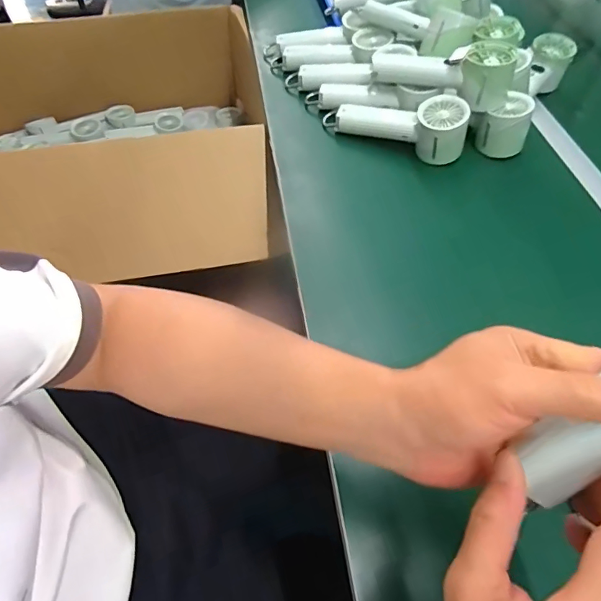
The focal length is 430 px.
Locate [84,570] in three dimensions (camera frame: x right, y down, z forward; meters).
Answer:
(-0.159, 0.199, 0.319)

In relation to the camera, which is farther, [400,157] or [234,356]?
[400,157]

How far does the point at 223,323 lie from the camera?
1.007 feet

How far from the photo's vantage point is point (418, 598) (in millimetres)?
393

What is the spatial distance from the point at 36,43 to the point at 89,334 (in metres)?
0.915

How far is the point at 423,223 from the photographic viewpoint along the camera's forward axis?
549mm

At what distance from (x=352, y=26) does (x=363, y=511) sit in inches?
28.28

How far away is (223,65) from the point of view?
100.0 centimetres

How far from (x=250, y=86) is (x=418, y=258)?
0.727 meters

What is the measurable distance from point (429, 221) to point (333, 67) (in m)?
0.306

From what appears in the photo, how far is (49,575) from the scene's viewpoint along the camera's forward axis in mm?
301

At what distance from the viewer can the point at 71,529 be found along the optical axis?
32.4 centimetres

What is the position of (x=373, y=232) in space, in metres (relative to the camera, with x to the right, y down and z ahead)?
(0.093, -0.087, 0.554)

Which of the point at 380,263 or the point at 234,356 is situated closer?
the point at 234,356

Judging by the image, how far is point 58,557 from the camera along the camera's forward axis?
1.016ft

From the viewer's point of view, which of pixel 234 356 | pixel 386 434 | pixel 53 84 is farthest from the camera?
pixel 53 84

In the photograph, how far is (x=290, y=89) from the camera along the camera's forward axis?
69.2cm

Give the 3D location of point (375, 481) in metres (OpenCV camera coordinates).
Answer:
(0.078, 0.189, 0.452)

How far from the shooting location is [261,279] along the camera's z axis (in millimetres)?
583

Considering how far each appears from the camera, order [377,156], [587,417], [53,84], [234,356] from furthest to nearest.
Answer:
1. [53,84]
2. [377,156]
3. [234,356]
4. [587,417]

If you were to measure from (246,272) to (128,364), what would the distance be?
28.2 centimetres

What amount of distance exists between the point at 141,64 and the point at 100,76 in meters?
0.106

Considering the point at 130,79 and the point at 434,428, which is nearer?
the point at 434,428
